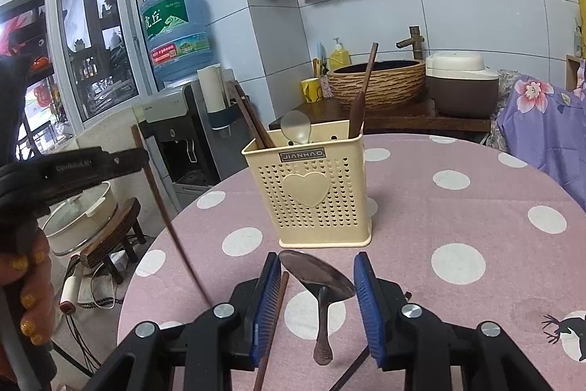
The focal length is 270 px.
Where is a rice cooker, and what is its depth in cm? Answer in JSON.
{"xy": [462, 89], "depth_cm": 63.9}
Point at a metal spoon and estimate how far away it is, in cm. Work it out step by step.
Pixel: (296, 126)
Edge pixels: (280, 127), (310, 127)
Span in the image = 310 - 280 = 30 px
Actual span ≈ 3.7 cm
Distance from the camera = focal length × actual span / span in the image = 270 × 3.7 / 30 = 33.3 cm
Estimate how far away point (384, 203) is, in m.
0.435
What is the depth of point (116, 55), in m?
0.883
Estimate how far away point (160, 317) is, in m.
0.302
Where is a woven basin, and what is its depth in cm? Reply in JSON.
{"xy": [396, 83], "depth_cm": 80.0}
